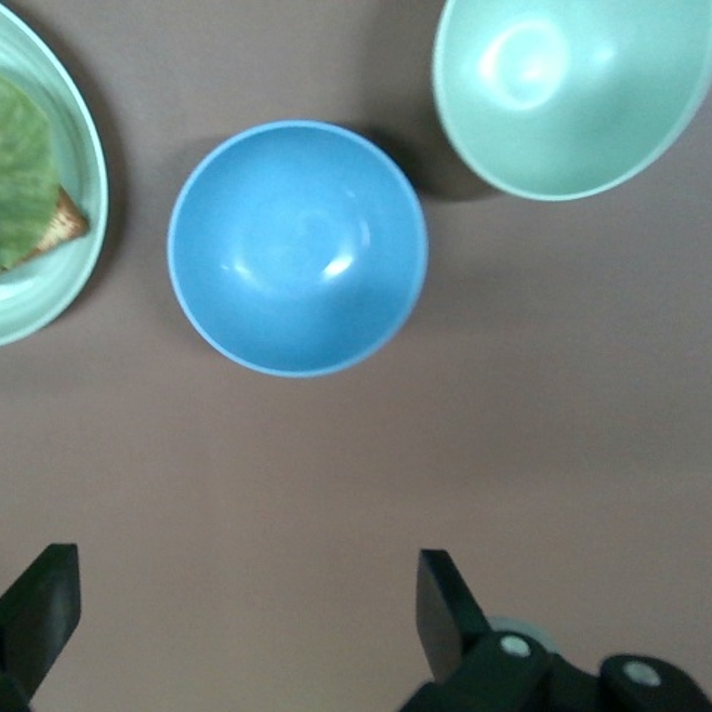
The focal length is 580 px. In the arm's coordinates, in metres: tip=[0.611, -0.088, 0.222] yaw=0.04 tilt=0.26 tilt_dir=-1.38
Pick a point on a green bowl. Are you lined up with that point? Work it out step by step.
Green bowl: at (562, 95)
Where the gripper would land: (253, 371)
Error right in the image ≈ 0.176 m
Error up in the image ≈ 0.143 m
Image right, in the arm's axes = (cos(yaw), sin(yaw)) = (cos(0.04), sin(0.04)) = (0.999, 0.040)
Image up, in the arm's axes = (-sin(yaw), cos(yaw)) = (-0.040, 0.999)
Move = error right · image right + error up · image up = 0.176 · (0.999, 0.040) + 0.143 · (-0.040, 0.999) = (0.170, 0.150) m
New position = tip + move = (0.611, -0.088) + (0.170, 0.150) = (0.781, 0.062) m
Length of the move = √(0.170² + 0.150²) = 0.227 m
Lined up (within 0.02 m)? 0.227 ≥ 0.02, so no
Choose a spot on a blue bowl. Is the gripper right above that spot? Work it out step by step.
Blue bowl: at (298, 244)
Where the gripper would land: (253, 371)
Error right in the image ≈ 0.030 m
Error up in the image ≈ 0.064 m
Image right, in the arm's axes = (cos(yaw), sin(yaw)) = (cos(0.04), sin(0.04)) = (0.999, 0.040)
Image up, in the arm's axes = (-sin(yaw), cos(yaw)) = (-0.040, 0.999)
Move = error right · image right + error up · image up = 0.030 · (0.999, 0.040) + 0.064 · (-0.040, 0.999) = (0.027, 0.065) m
New position = tip + move = (0.611, -0.088) + (0.027, 0.065) = (0.638, -0.023) m
Length of the move = √(0.027² + 0.065²) = 0.070 m
Lined up (within 0.02 m)? 0.070 ≥ 0.02, so no
